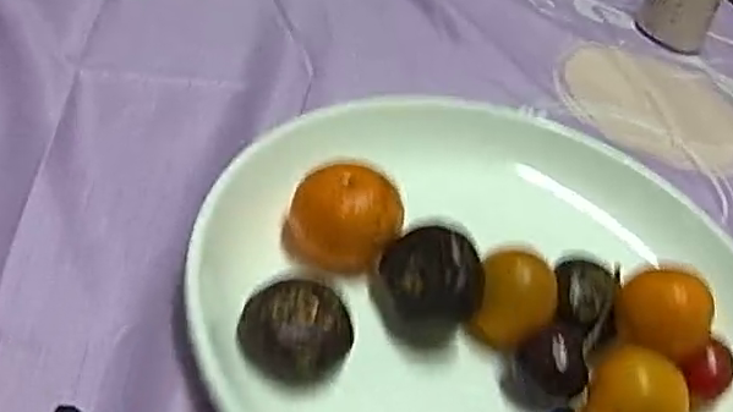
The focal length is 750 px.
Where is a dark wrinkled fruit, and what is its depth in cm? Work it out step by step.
Position in the image: (294, 329)
Edges: (259, 291), (335, 367)
Size in pixels = √((335 - 259)² + (367 - 291)²) = 107 px
Physical size ≈ 3.6 cm
Depth = focal length · physical size / size in pixels = 750 · 3.6 / 107 = 25.2 cm
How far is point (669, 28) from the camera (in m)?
0.58
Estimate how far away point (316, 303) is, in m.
0.26
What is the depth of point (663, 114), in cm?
48.0
